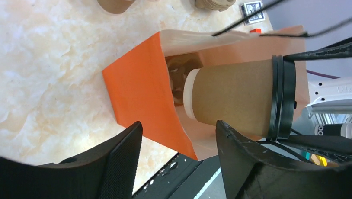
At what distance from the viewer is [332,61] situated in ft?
2.164

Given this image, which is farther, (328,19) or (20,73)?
(328,19)

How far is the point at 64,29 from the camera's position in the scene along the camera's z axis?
347 mm

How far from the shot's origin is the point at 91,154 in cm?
8.3

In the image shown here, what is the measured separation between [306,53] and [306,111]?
0.751m

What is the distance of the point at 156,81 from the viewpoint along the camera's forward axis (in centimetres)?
16.5

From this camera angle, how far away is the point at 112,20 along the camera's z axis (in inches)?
15.46

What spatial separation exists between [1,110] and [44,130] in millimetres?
66

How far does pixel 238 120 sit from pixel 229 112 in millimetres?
12

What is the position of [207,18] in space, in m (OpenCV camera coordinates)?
(0.088, -0.230, 0.526)

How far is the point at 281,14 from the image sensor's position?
2.292 ft

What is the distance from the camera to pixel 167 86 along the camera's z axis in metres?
0.153

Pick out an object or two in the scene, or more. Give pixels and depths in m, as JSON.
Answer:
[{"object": "lidded cup", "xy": [234, 98], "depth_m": 0.173}]

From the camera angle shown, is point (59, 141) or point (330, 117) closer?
point (59, 141)

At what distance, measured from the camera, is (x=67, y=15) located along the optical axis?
1.151ft

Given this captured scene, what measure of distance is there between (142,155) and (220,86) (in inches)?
11.35

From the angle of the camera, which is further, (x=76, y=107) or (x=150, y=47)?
(x=76, y=107)

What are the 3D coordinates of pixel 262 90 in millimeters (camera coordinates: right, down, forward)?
(74, -8, 158)
